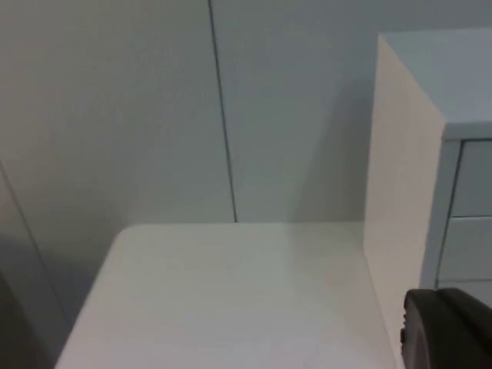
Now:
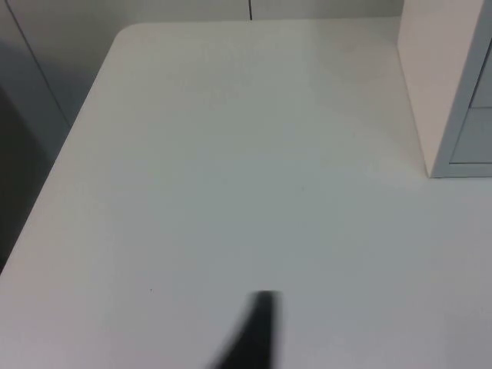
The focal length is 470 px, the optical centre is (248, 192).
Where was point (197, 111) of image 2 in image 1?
[188, 314]
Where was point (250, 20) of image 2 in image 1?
[236, 222]
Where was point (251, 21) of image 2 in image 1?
[237, 223]
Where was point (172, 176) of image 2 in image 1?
out of view
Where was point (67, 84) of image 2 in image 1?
[66, 275]
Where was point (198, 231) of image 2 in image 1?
out of view
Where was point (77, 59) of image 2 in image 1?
[79, 254]
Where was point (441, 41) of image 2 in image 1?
[396, 268]
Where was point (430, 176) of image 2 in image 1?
out of view
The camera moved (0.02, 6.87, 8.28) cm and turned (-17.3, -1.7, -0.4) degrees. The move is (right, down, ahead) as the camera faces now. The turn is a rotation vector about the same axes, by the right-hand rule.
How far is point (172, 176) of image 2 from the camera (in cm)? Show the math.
Match in image 1: out of view, so can't triangulate
Depth ≈ 53.6 cm
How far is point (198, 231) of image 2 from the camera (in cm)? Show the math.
Match in image 1: out of view, so can't triangulate
Depth ≈ 48.4 cm
